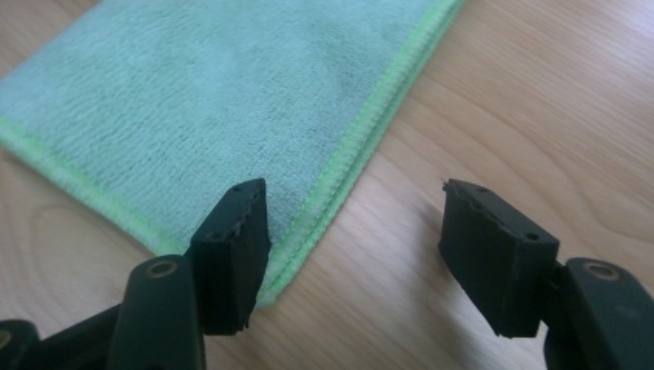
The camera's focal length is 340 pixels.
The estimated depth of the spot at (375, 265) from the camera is 4.3 inches.
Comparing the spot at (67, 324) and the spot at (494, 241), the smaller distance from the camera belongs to the spot at (494, 241).
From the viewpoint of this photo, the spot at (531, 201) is 4.5 inches away.
